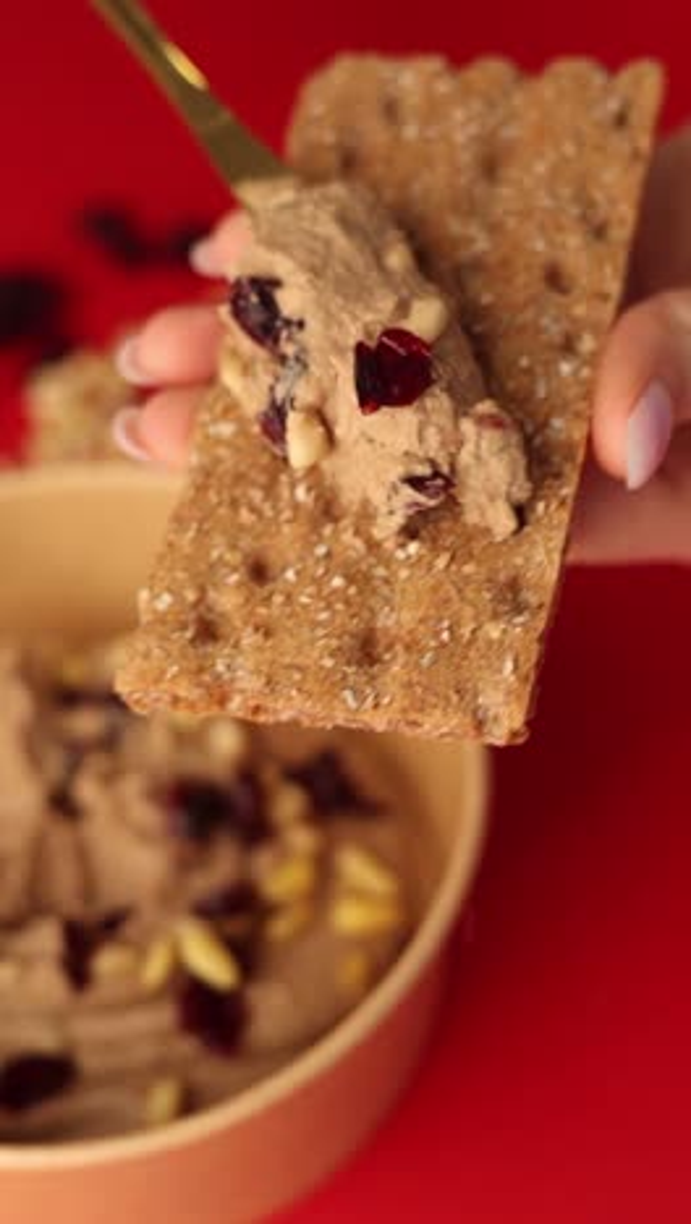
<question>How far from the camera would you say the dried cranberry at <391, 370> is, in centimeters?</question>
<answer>40.4 centimeters</answer>
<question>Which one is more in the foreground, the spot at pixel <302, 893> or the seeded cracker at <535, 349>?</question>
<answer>the seeded cracker at <535, 349></answer>
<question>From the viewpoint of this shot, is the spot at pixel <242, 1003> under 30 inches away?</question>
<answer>yes</answer>
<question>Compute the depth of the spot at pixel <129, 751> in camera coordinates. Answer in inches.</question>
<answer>20.8 inches</answer>
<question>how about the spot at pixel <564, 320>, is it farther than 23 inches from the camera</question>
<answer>no</answer>
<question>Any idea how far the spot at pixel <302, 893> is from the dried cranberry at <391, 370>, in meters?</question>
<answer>0.134 meters</answer>
